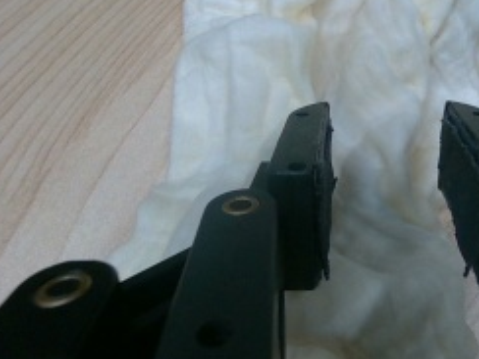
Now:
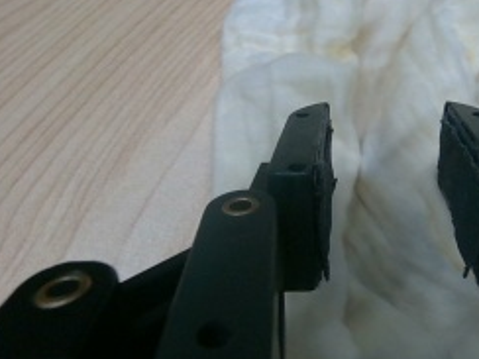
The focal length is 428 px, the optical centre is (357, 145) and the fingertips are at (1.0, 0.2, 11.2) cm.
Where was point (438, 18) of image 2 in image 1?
out of view
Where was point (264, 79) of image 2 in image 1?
[223, 40]
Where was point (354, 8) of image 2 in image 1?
out of view
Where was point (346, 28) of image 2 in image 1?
out of view
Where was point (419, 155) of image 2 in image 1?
[374, 113]
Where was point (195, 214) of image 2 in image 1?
[155, 174]
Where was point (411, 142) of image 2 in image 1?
[365, 99]
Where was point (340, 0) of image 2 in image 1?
out of view
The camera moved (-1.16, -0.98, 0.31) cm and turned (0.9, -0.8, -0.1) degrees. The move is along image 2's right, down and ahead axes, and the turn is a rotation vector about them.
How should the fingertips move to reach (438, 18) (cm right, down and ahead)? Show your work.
Same point in image 1: out of view, so can't triangulate
Depth: about 13.7 cm
Right of the camera = (x - centre x) * depth / focal length = (438 - 357) * 13.7 / 428 = 2.6 cm
Down from the camera = (y - centre y) * depth / focal length = (18 - 145) * 13.7 / 428 = -4.1 cm
Offset = (right, down, depth) - fingertips = (2.6, -4.1, 13.7) - (1.0, 0.2, 11.2) = (1.6, -4.3, 2.5) cm
If I closed now, would that point be between the fingertips? no
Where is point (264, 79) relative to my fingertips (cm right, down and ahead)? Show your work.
Same point in image 1: (223, 40)
Lens distortion: small
Without the rotation = (223, 40) rotated by (-0.9, 0.8, 0.1) degrees = (230, 47)
Disparity in x = 230 - 264 = -34 px
Pixels from centre = 230 - 357 = -127 px
Depth = (focal length * move right - pixels from centre * move ahead) / disparity = (428 * (-1.16) - (-127) * 0.31) / (-34) = (-496.48 - (-39.37)) / (-34) = -457.11 / (-34) = 13.4 cm
Right of the camera = (x - centre x) * depth / focal length = (264 - 357) * 13.4 / 428 = -2.9 cm
Down from the camera = (y - centre y) * depth / focal length = (79 - 145) * 13.4 / 428 = -2.1 cm
Offset = (right, down, depth) - fingertips = (-2.9, -2.1, 13.4) - (1.0, 0.2, 11.2) = (-3.9, -2.3, 2.2) cm
If I closed now, would that point be between the fingertips? no
